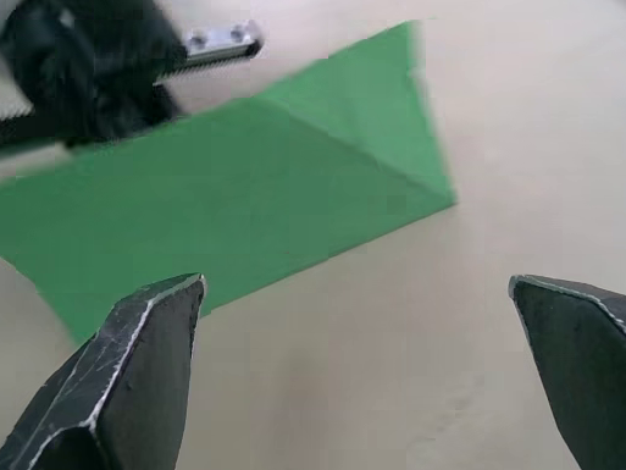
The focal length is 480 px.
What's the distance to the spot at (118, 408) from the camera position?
Maybe 2.4 in.
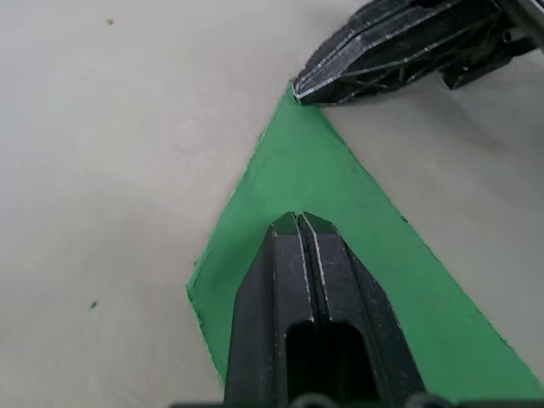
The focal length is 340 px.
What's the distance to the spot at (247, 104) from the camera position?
Maybe 4.9 in.
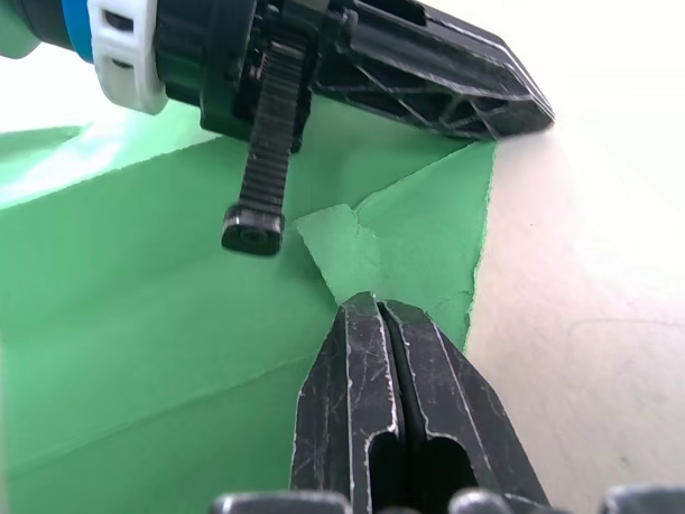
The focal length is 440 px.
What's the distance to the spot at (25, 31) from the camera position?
Maybe 4.4 in.
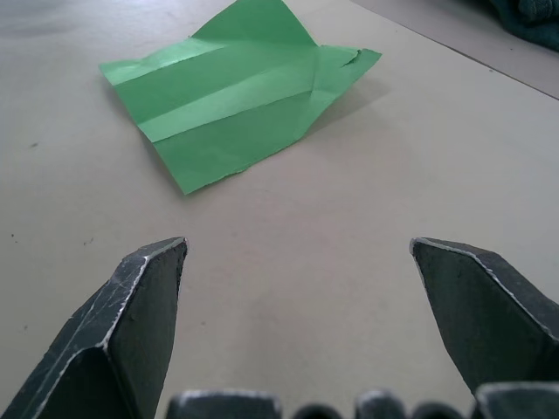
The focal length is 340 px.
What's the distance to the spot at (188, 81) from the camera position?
Maybe 9.7 in.
